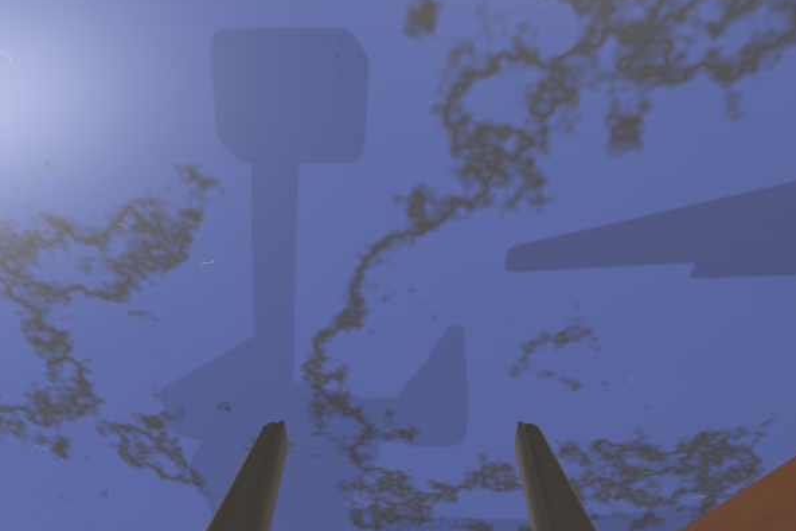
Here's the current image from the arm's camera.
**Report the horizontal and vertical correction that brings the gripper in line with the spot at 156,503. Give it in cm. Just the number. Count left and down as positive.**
+13, +14

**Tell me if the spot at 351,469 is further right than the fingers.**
No.

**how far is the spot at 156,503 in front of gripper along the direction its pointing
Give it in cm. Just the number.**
7

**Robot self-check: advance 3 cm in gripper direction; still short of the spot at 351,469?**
Yes.

